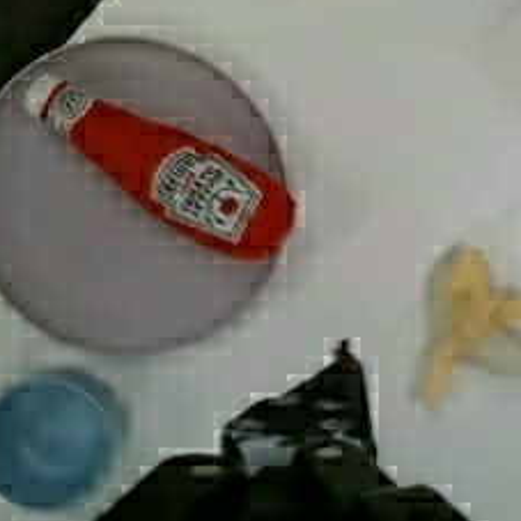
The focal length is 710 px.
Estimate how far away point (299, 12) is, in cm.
57.0
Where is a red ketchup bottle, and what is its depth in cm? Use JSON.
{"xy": [173, 184], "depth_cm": 50.7}
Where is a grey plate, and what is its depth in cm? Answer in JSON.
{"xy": [44, 274], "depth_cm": 55.0}
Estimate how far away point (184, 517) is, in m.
0.092
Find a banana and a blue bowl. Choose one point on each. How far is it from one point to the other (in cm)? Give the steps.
Banana: pixel (469, 317), depth ≈ 56.8 cm
Blue bowl: pixel (44, 437), depth ≈ 54.9 cm
Offset across the image ≈ 34.4 cm
Depth offset = 56.8 - 54.9 = 1.9 cm
Distance = sqrt(offset across the image^2 + depth offset^2) = sqrt(34.4^2 + 1.9^2) = 34.5 cm
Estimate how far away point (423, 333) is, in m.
0.566
